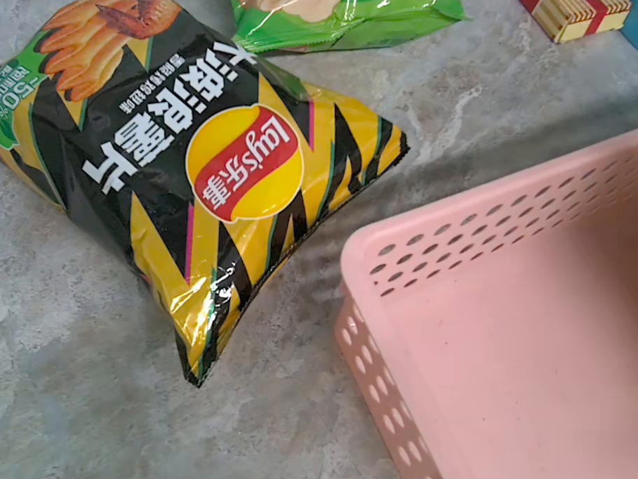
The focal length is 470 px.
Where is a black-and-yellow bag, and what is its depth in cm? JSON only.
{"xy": [193, 156], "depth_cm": 22.6}
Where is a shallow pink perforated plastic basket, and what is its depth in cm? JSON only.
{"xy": [572, 425], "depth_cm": 25.2}
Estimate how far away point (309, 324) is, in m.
0.265
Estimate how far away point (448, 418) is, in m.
0.248
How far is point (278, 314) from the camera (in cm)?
26.6
